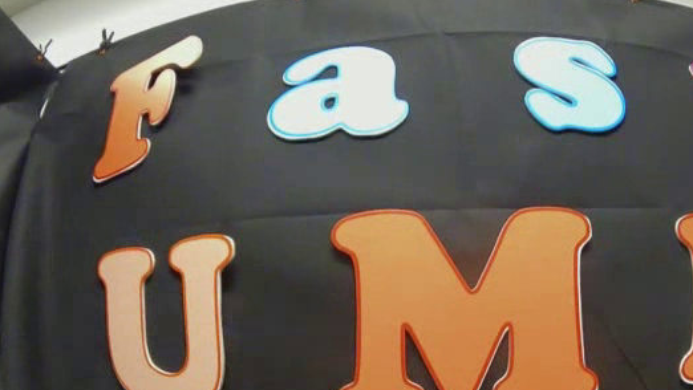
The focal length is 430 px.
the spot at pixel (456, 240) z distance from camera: 60 cm
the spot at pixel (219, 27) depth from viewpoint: 90 cm
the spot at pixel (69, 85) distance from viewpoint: 95 cm
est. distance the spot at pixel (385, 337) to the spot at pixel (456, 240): 19 cm
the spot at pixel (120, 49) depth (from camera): 95 cm
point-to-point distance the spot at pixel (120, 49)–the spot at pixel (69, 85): 18 cm
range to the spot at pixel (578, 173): 62 cm
